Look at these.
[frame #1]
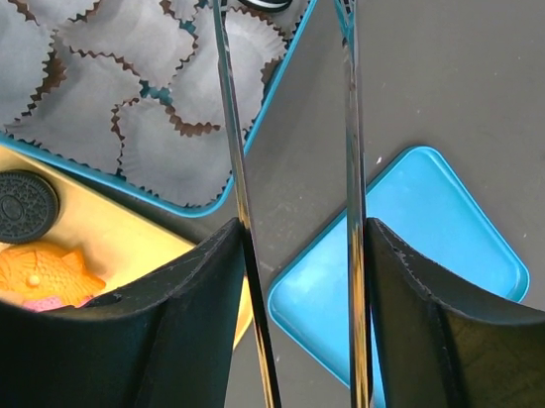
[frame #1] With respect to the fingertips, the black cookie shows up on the left side of the frame.
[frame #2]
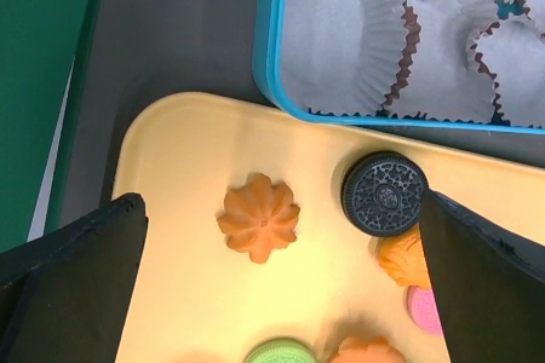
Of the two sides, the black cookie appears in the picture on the right.
